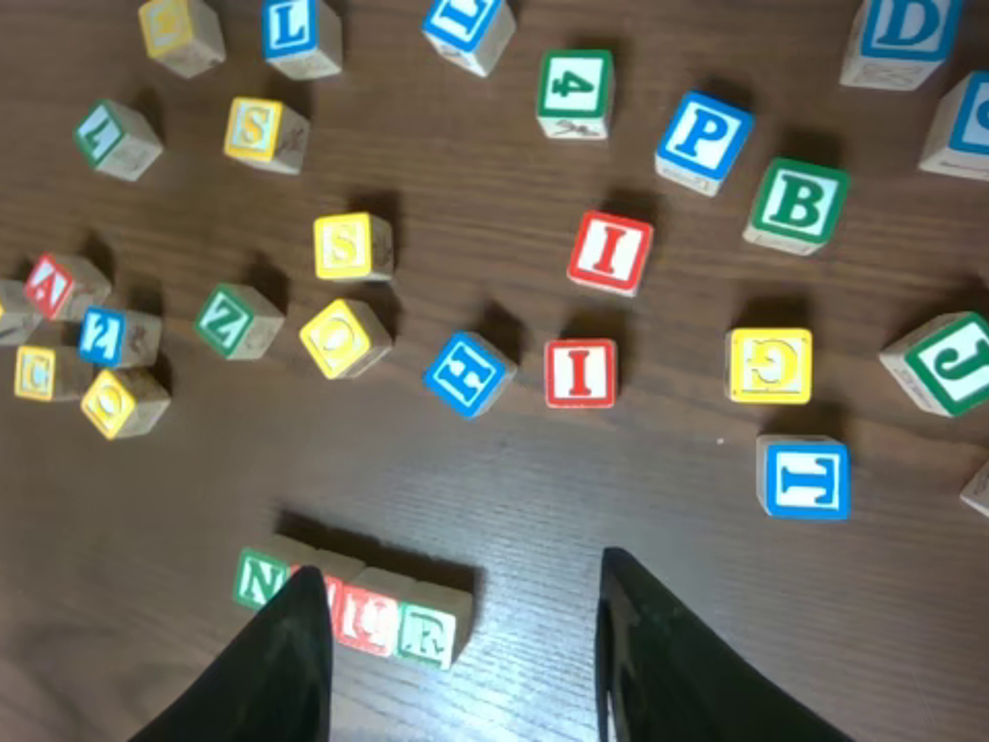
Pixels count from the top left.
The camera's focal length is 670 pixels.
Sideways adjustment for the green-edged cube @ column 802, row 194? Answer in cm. 14.2 centimetres right
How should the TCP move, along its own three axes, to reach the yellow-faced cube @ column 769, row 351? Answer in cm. 13.1 centimetres right; 3.5 centimetres down; 17.9 centimetres forward
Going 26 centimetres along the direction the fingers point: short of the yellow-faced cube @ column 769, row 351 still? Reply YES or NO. NO
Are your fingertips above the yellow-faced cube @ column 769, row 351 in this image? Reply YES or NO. NO
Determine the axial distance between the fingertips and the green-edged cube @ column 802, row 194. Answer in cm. around 20.0 centimetres
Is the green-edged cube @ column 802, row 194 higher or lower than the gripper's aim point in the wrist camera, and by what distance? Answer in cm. 2.4 centimetres up
